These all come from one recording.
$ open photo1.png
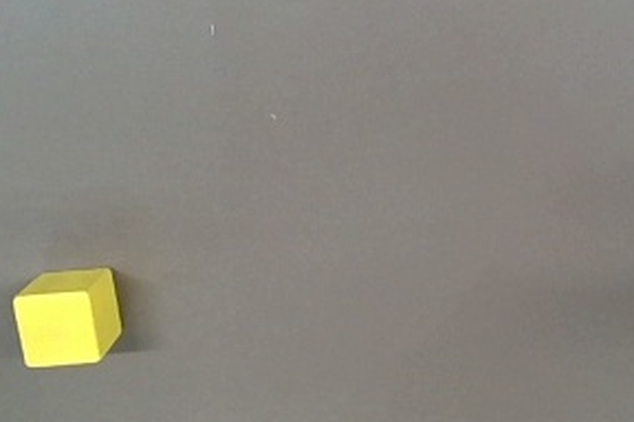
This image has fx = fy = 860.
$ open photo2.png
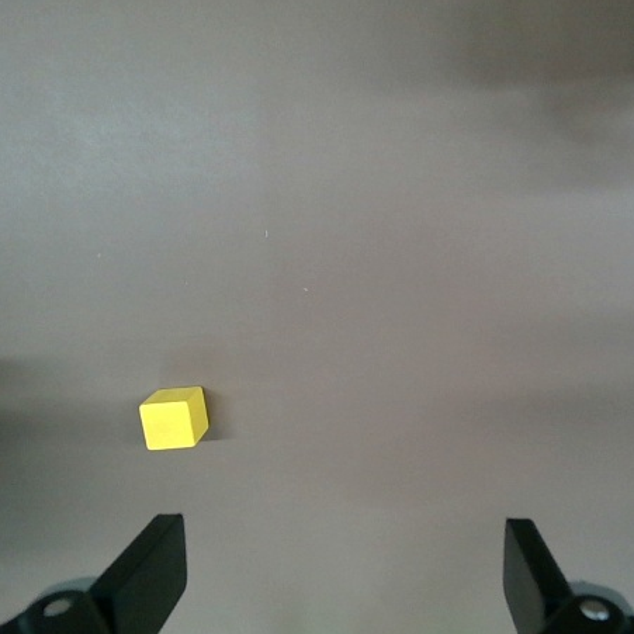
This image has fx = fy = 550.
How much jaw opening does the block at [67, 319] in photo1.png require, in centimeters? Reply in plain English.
Close to 6.4 cm.
